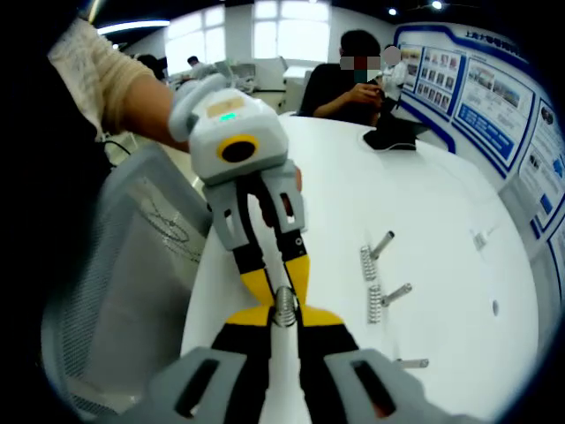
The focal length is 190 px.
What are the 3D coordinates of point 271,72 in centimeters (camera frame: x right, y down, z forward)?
(-33.5, -347.2, 342.2)

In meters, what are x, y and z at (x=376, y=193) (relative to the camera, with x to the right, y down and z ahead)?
(0.187, -0.051, 0.349)

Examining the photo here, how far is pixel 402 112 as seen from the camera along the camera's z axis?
281.4cm

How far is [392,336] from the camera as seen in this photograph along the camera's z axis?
17.7 cm

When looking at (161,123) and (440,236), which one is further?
(440,236)

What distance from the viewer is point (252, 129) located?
0.10m

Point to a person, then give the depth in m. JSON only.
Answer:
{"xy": [350, 81], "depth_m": 0.717}

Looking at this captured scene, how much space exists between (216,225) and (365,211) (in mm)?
263

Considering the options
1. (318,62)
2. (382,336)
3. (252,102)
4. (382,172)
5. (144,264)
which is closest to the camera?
(252,102)

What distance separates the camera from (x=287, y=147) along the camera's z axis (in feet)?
0.45

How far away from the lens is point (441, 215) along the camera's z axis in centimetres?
31.9

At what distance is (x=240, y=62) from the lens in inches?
123.99

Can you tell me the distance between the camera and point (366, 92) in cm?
59.9

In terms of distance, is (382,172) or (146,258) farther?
(382,172)

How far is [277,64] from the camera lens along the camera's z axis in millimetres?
3227

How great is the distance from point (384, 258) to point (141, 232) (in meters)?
0.36

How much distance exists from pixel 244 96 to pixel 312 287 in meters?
0.22

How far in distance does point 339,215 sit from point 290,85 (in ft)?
8.01
